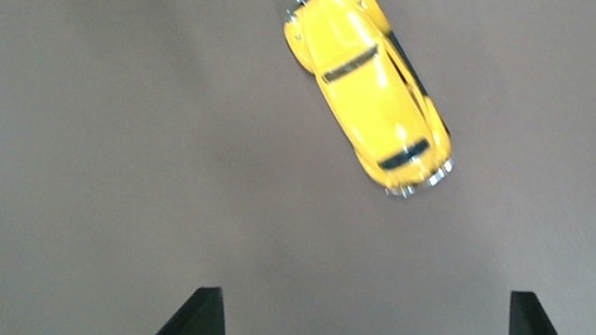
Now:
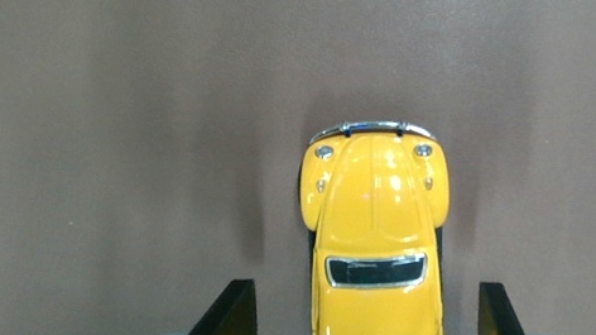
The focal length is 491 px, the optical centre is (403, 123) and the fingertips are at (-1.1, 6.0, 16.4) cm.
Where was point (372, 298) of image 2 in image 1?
[354, 77]
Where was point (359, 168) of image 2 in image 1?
[315, 16]
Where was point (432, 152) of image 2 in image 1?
out of view
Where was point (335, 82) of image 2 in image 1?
out of view
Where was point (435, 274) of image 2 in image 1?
[389, 51]
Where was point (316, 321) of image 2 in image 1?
[336, 115]
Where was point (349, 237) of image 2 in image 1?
[328, 56]
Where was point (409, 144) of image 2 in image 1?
out of view
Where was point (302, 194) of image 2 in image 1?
[292, 49]
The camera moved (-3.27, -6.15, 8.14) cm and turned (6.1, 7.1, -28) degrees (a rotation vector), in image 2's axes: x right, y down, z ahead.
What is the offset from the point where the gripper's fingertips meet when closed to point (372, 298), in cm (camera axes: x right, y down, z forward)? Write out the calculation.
Same point in image 1: (354, 77)
Lens distortion: small
With the camera's turn undone = (354, 77) rotated by (-6.1, -7.1, 28) degrees = (310, 95)
Shift in y = 95 - 298 = -203 px
Pixels from centre = 95 - 123 = -28 px
Depth = (focal length * move down - pixels from centre * move ahead) / shift = (491 * (-6.15) - (-28) * 8.14) / (-203) = (-3019.65 - (-227.92)) / (-203) = -2791.73 / (-203) = 13.8 cm
Right of the camera = (x - centre x) * depth / focal length = (372 - 403) * 13.8 / 491 = -0.9 cm
Down from the camera = (y - centre y) * depth / focal length = (298 - 123) * 13.8 / 491 = 4.9 cm
Offset = (right, down, depth) - fingertips = (-0.9, 4.9, 13.8) - (-1.1, 6.0, 16.4) = (0.2, -1.1, -2.6) cm
Is that point where the fingertips would close? maybe
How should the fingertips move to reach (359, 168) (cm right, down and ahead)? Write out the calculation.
Same point in image 1: (315, 16)
Lens distortion: small
With the camera's turn undone = (315, 16) rotated by (-6.1, -7.1, 28) degrees = (304, 23)
Shift in y = 23 - 168 = -145 px
Pixels from centre = 23 - 123 = -100 px
Depth = (focal length * move down - pixels from centre * move ahead) / shift = (491 * (-6.15) - (-100) * 8.14) / (-145) = (-3019.65 - (-814)) / (-145) = -2205.65 / (-145) = 15.2 cm
Right of the camera = (x - centre x) * depth / focal length = (359 - 403) * 15.2 / 491 = -1.4 cm
Down from the camera = (y - centre y) * depth / focal length = (168 - 123) * 15.2 / 491 = 1.4 cm
Offset = (right, down, depth) - fingertips = (-1.4, 1.4, 15.2) - (-1.1, 6.0, 16.4) = (-0.3, -4.6, -1.2) cm
Is that point where the fingertips would close? no
